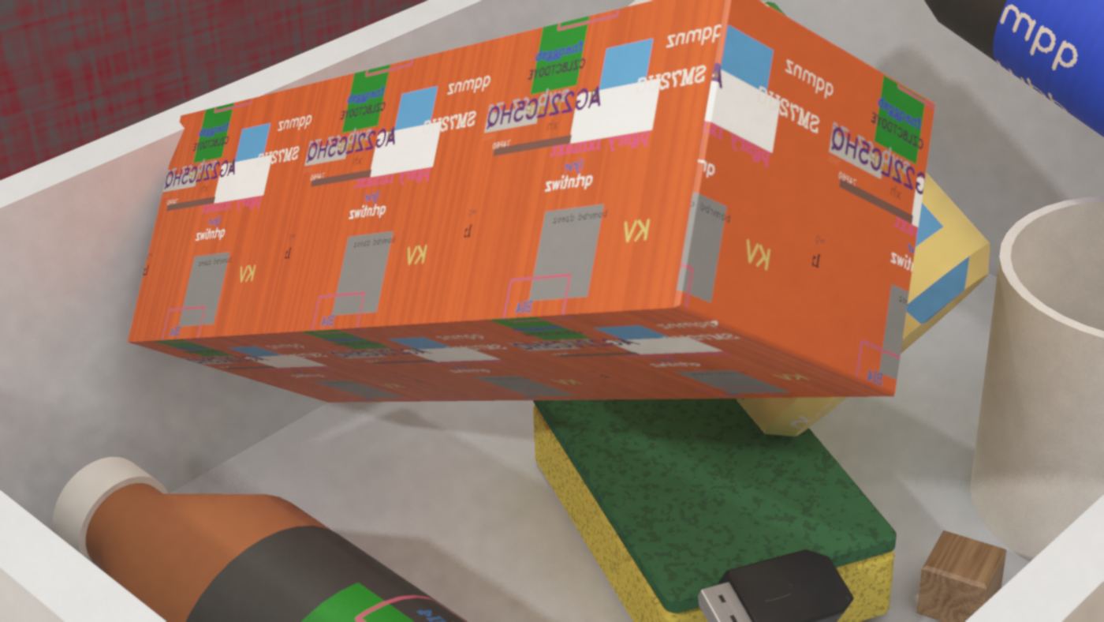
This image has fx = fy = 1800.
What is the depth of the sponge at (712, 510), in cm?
54.2
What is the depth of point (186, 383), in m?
0.547
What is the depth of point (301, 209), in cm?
45.1
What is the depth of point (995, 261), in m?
0.647
